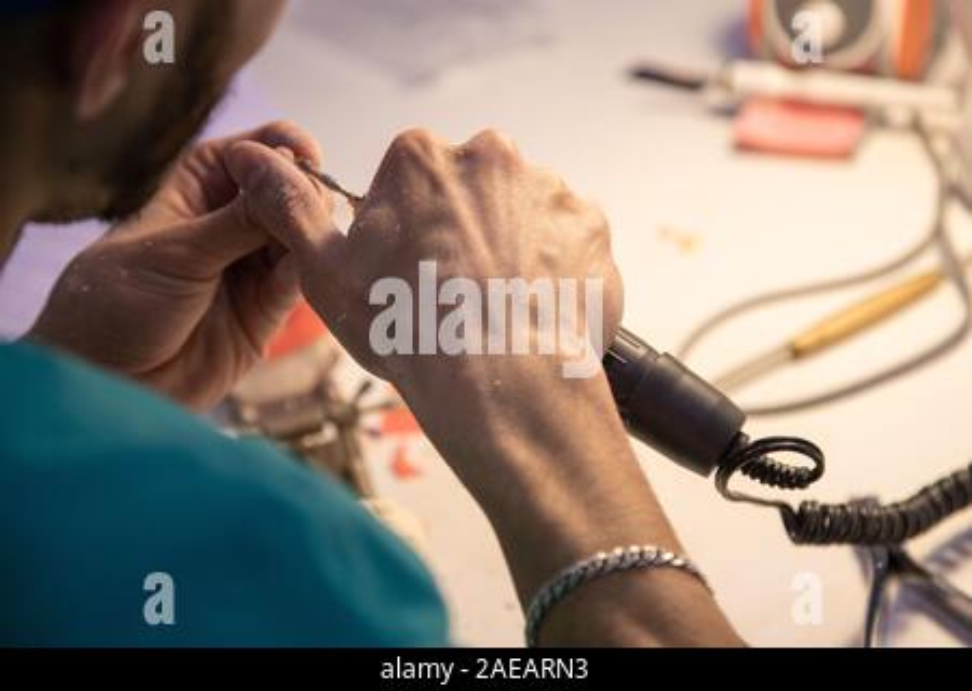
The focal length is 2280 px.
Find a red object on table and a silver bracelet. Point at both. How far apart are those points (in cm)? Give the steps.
Red object on table: pixel (800, 128), depth ~ 135.9 cm
Silver bracelet: pixel (597, 573), depth ~ 86.1 cm
Difference in the image plane ~ 25.9 cm
Depth difference = 135.9 - 86.1 = 49.8 cm
Total distance = sqrt(difference in the image plane**2 + depth difference**2) = sqrt(25.9**2 + 49.8**2) = 56.1 cm
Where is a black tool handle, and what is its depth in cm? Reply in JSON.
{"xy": [670, 404], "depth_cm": 94.1}
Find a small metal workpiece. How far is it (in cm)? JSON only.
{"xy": [331, 184], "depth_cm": 99.5}
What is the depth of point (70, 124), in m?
0.881
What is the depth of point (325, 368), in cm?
119.0
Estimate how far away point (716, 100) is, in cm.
140.3
